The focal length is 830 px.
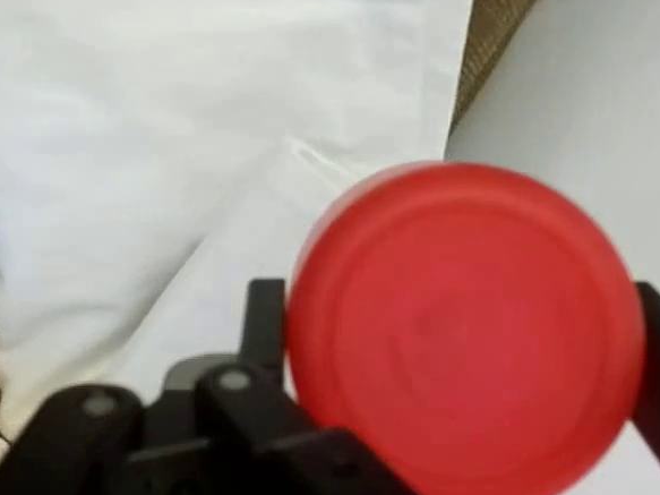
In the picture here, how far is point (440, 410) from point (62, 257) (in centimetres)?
21.0

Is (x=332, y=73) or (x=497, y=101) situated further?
(x=497, y=101)

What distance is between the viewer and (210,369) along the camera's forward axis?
12.3cm

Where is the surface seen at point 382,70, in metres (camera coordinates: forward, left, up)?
(0.322, -0.020, 0.069)

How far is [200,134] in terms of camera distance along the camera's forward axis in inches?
12.28

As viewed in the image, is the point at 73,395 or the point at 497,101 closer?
the point at 73,395

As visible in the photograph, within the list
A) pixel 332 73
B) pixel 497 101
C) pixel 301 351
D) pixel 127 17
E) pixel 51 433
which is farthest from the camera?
pixel 497 101

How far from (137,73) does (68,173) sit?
46 millimetres

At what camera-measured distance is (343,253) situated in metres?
0.142

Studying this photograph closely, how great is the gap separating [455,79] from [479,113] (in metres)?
0.210

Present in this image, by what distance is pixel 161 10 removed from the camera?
0.294 meters

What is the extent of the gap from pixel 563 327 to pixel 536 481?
0.089 ft

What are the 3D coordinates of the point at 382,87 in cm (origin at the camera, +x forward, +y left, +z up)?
(32.5, -2.0, 6.2)

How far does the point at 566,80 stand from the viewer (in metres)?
0.512

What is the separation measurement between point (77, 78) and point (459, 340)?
0.668ft

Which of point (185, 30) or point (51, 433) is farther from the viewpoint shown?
point (185, 30)

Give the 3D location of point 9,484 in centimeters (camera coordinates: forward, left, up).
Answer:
(9.6, 3.8, -2.8)

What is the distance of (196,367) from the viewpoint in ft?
0.428

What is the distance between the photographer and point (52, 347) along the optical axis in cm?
32.7

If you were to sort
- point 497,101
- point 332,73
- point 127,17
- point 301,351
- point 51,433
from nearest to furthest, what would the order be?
point 51,433 < point 301,351 < point 127,17 < point 332,73 < point 497,101

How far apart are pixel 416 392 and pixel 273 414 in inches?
1.49

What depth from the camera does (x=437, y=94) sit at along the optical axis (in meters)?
0.333

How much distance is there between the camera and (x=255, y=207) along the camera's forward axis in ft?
1.057
